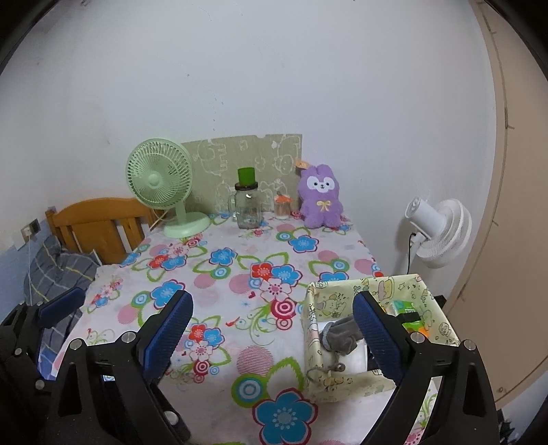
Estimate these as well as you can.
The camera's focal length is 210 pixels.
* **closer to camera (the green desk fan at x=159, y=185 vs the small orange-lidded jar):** green desk fan
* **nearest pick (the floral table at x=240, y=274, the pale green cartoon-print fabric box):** pale green cartoon-print fabric box
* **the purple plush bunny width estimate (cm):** 13
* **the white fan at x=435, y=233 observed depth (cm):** 60
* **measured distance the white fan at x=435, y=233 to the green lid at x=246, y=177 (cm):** 69
